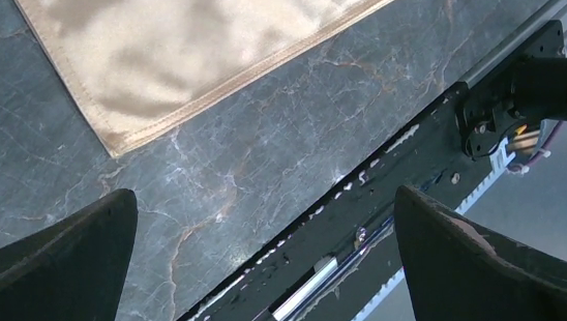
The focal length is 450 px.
Is it the spot at pixel [251, 270] or the spot at pixel [510, 165] that's closer to the camera? Reply in plain English.
Between the spot at pixel [510, 165] and the spot at pixel [251, 270], the nearer to the camera turns out to be the spot at pixel [251, 270].
What's the distance from my viewpoint to the spot at pixel [133, 84]? Reply in plain English.
The z-distance from the camera to the spot at pixel [133, 84] is 251 millimeters.
What is the distance between the camera and the spot at pixel [406, 87]? Reply in plain English.
The distance between the camera and the spot at pixel [406, 87] comes out to 389 millimeters.
Tell me the distance between the camera and the spot at pixel [82, 307]. Reply in plain English.
Judging by eye, the spot at pixel [82, 307] is 104 millimeters from the camera.
What depth does the camera see the spot at pixel [302, 71] at? Reply in plain English.
Along the camera's viewing axis, the spot at pixel [302, 71] is 320 millimeters out.
